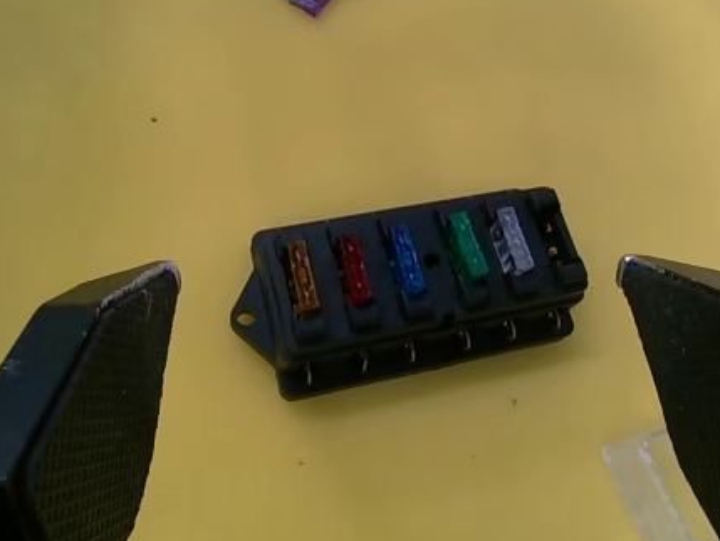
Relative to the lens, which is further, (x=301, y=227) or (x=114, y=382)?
(x=301, y=227)

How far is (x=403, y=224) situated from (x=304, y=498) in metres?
0.079

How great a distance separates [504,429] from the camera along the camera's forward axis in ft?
0.646

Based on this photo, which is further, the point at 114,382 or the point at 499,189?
the point at 499,189

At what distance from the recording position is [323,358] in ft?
0.580

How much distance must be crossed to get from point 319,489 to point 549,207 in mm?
102

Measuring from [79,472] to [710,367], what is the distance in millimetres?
74

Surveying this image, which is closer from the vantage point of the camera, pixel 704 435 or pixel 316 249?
pixel 704 435

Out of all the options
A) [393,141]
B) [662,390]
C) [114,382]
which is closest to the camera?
[114,382]

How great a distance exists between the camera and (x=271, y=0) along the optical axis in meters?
0.234

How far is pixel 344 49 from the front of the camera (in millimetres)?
232

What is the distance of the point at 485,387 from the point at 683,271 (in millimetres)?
112

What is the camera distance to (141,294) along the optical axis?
87 millimetres

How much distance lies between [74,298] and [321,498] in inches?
4.72

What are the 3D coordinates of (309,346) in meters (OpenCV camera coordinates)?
(-0.013, 0.019, 0.171)

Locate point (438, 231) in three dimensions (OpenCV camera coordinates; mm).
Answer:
(22, -11, 187)

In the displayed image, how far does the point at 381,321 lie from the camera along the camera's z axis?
175 millimetres

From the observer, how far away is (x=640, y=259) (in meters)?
0.104

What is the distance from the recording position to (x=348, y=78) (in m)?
0.229

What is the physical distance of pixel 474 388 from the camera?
199mm

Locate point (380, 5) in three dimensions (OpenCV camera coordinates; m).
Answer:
(0.008, -0.099, 0.242)

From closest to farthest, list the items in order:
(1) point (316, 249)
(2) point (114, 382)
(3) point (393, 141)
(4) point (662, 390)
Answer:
(2) point (114, 382) < (4) point (662, 390) < (1) point (316, 249) < (3) point (393, 141)

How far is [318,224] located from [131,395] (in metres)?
0.114
